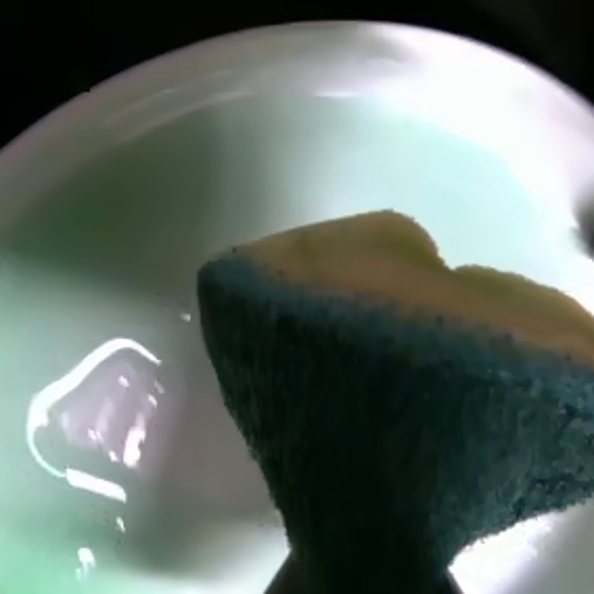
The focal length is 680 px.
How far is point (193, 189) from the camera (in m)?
0.13
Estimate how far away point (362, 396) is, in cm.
7.4
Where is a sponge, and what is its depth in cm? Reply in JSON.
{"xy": [438, 396], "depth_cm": 7.4}
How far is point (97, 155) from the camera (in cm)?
11.9
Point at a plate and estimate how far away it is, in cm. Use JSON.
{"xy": [53, 546], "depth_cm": 14.1}
